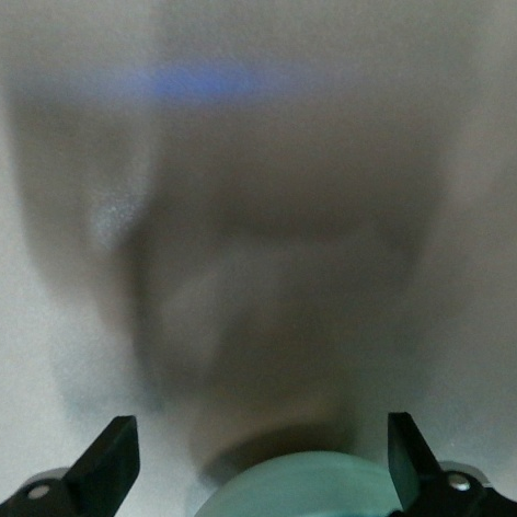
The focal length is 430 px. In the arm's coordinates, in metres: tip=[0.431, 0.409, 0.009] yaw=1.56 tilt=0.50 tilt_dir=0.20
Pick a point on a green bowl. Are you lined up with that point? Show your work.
Green bowl: pixel (290, 487)
Spot straight below the gripper: (262, 394)
Gap right in the picture: about 0.008 m
Gap up in the picture: about -0.013 m
Picture right, in the arm's axes = (cos(yaw), sin(yaw)) = (cos(1.56), sin(1.56)) = (0.011, 1.000)
Picture up, in the arm's axes = (-sin(yaw), cos(yaw)) = (-1.000, 0.011)
Move = gap right * picture right + gap up * picture up = 0.008 * (0.011, 1.000) + (-0.013) * (-1.000, 0.011) = (0.013, 0.008) m
Target = tip + move = (0.431, 0.409) + (0.013, 0.008) = (0.444, 0.417) m
Length of the move = sqrt(0.013^2 + 0.008^2) = 0.015 m
Lined up (within 0.02 m)? 0.015 < 0.02, so yes
